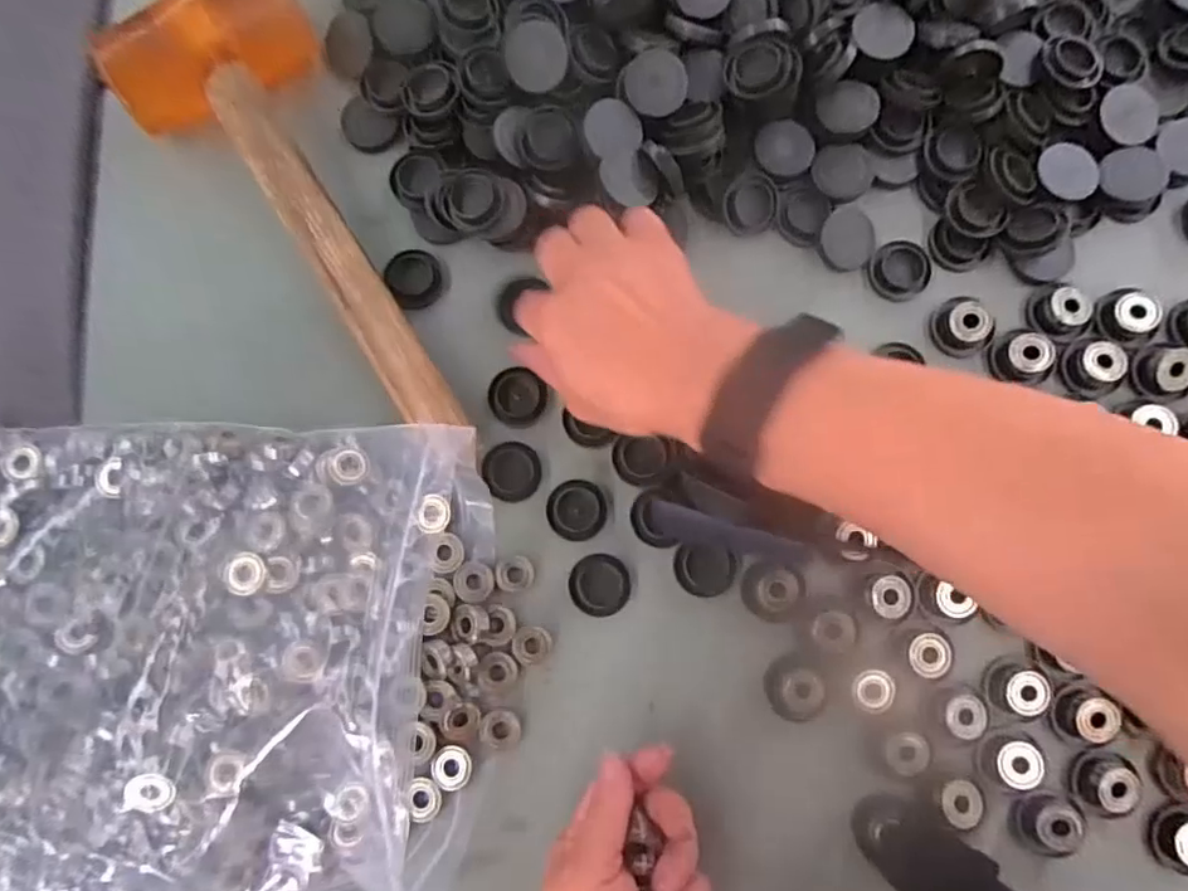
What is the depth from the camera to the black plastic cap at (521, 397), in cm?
39.4
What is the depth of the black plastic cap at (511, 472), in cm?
38.6
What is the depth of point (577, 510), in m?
0.382
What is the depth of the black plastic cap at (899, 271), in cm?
39.7
